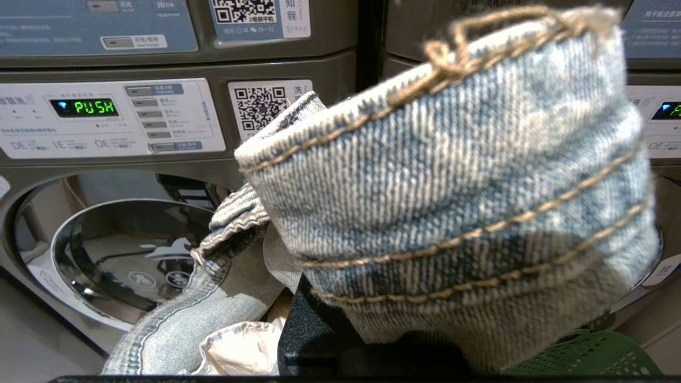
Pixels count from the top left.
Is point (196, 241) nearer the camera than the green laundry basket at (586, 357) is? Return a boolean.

true

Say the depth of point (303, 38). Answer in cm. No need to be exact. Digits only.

37

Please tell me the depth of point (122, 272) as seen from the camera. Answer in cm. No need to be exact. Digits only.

66

